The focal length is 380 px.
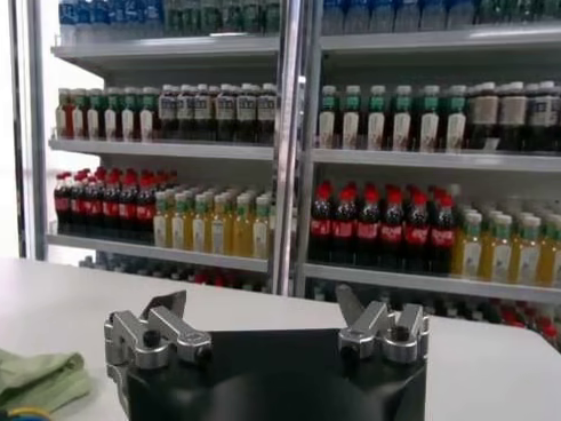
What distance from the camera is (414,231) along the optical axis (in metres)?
1.127

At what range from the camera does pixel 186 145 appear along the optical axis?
1.223 meters

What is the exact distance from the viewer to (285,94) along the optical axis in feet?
3.377

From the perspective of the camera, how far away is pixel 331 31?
3.790 ft

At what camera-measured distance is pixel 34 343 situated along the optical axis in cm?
50.1

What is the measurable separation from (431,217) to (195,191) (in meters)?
0.776

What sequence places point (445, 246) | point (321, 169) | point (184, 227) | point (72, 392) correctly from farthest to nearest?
point (321, 169) → point (184, 227) → point (445, 246) → point (72, 392)

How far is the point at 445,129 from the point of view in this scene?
1.128 metres

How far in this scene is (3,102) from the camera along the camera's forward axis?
212.5cm

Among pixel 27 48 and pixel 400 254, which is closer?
pixel 400 254

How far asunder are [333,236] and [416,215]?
0.247m

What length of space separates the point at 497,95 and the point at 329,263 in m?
0.667

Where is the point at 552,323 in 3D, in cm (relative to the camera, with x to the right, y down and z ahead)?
(79.6, 33.1, 115.8)

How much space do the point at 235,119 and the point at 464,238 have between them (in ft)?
2.554

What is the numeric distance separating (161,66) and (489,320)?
146.0cm

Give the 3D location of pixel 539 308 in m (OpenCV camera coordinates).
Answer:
(0.821, 0.311, 1.251)

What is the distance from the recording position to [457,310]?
125.2 centimetres

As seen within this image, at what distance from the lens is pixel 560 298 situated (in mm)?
1046

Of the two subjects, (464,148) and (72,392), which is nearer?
(72,392)

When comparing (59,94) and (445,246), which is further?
(59,94)

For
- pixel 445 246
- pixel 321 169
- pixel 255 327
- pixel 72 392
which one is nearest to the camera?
pixel 72 392

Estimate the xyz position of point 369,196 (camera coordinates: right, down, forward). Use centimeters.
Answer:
(26.6, -4.3, 116.6)

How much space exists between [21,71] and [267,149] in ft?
2.986
